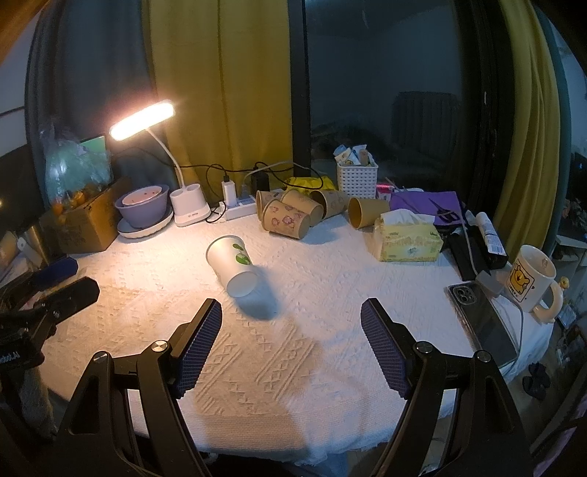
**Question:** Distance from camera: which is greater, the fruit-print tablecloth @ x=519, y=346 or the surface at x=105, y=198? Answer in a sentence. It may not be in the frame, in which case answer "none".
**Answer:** none

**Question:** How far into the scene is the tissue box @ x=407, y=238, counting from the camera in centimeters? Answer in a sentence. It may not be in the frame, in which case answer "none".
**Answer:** I'd say 35.4 cm.

